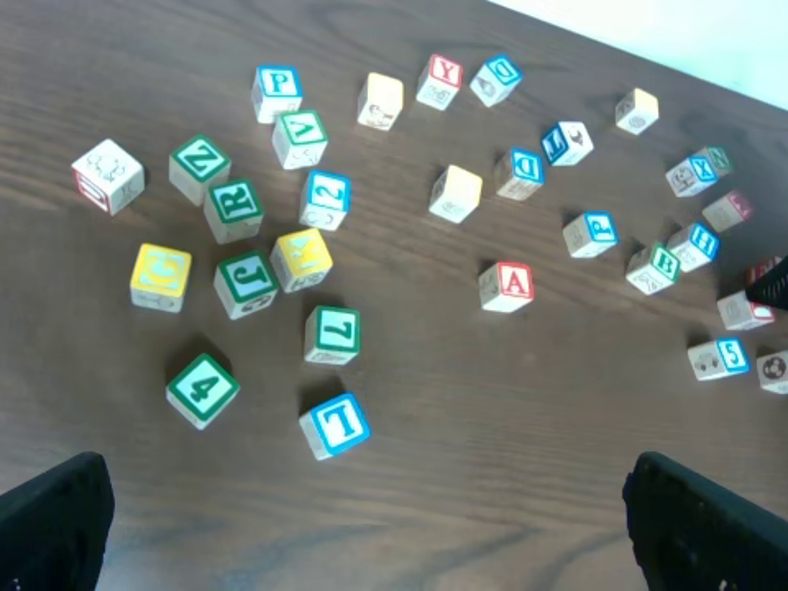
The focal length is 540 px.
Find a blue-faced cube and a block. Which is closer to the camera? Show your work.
Blue-faced cube: pixel (325, 189), depth ≈ 38.2 cm
Block: pixel (107, 171), depth ≈ 33.4 cm
Compare the depths: 33.4 < 38.2
Closer to the camera: block
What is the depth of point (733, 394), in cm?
48.8
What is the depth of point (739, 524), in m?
0.068
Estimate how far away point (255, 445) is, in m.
0.334
